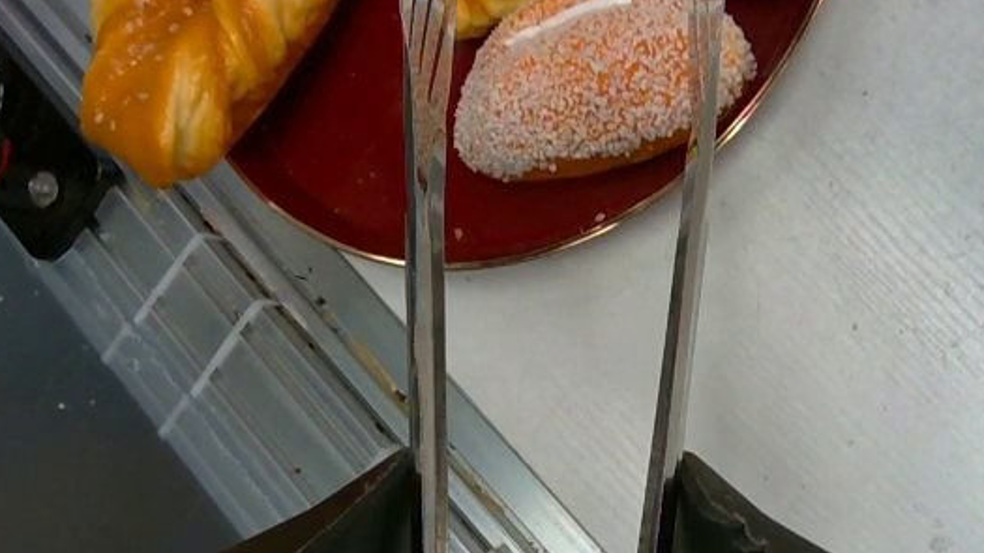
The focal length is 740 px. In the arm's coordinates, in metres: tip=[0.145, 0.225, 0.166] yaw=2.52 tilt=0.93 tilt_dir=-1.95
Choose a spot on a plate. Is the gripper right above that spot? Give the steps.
Plate: pixel (321, 156)
Spot straight below the gripper: (679, 429)
Error right in the picture ≈ -0.166 m
Error up in the picture ≈ 0.122 m
Picture right, in the arm's axes = (cos(yaw), sin(yaw)) = (cos(2.52), sin(2.52)) = (-0.813, 0.582)
Picture up, in the arm's axes = (-sin(yaw), cos(yaw)) = (-0.582, -0.813)
Move = error right × picture right + error up × picture up = -0.166 × (-0.813, 0.582) + 0.122 × (-0.582, -0.813) = (0.064, -0.196) m
Target = tip + move = (0.145, 0.225) + (0.064, -0.196) = (0.209, 0.029) m
Distance to move = √(0.064² + (-0.196)²) = 0.206 m
Lined up (within 0.02 m)? 0.206 ≥ 0.02, so no
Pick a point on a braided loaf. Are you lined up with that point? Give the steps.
Braided loaf: pixel (208, 12)
Spot straight below the gripper: (679, 429)
Error right in the picture ≈ -0.184 m
Error up in the picture ≈ 0.168 m
Picture right, in the arm's axes = (cos(yaw), sin(yaw)) = (cos(2.52), sin(2.52)) = (-0.813, 0.582)
Picture up, in the arm's axes = (-sin(yaw), cos(yaw)) = (-0.582, -0.813)
Move = error right × picture right + error up × picture up = -0.184 × (-0.813, 0.582) + 0.168 × (-0.582, -0.813) = (0.052, -0.244) m
Target = tip + move = (0.145, 0.225) + (0.052, -0.244) = (0.197, -0.019) m
Distance to move = √(0.052² + (-0.244)²) = 0.249 m
Lined up (within 0.02 m)? 0.249 ≥ 0.02, so no
